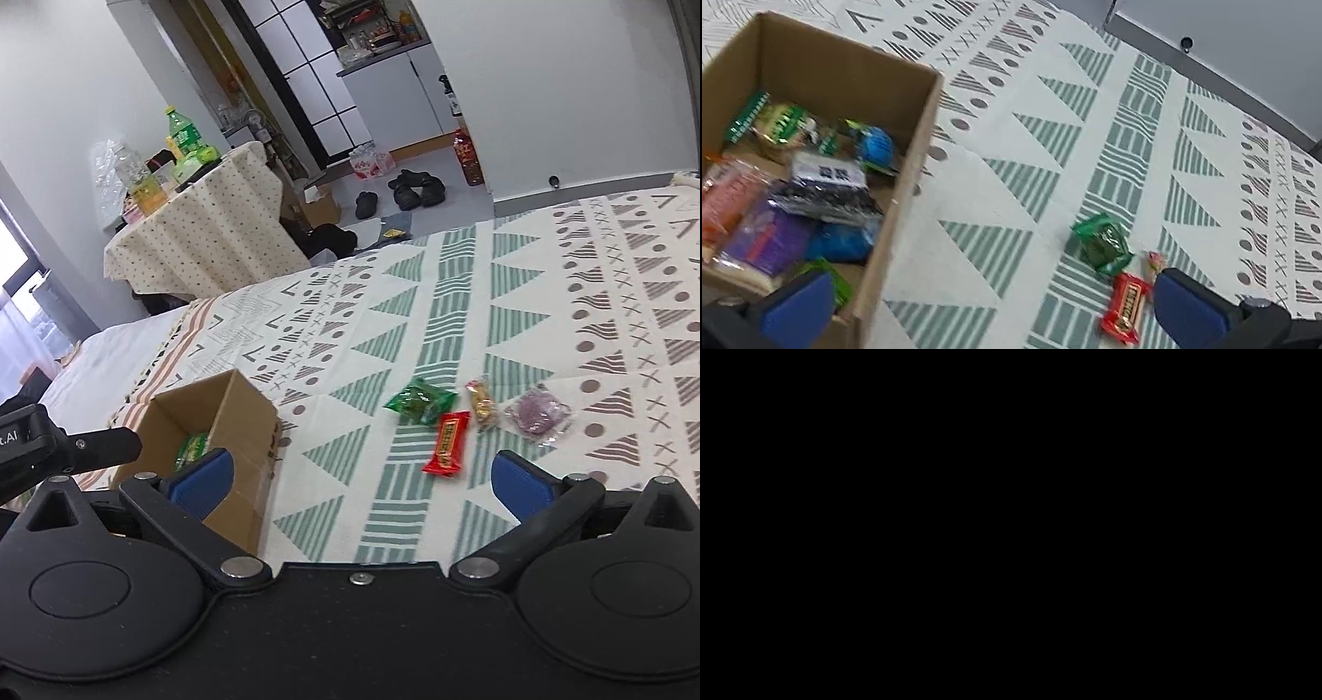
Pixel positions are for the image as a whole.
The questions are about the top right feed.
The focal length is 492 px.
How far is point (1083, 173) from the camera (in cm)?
48.1
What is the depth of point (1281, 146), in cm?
63.1
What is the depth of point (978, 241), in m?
0.383
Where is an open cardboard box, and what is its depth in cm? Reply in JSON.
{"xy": [895, 85], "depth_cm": 35.5}
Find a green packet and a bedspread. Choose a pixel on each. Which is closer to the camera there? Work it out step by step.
Green packet: at (1103, 240), depth ≈ 39.0 cm
Bedspread: at (1033, 124), depth ≈ 50.3 cm
Compare the depths: 39.0 < 50.3
Closer to the camera: green packet
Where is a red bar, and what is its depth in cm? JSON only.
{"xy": [1128, 308], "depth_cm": 36.5}
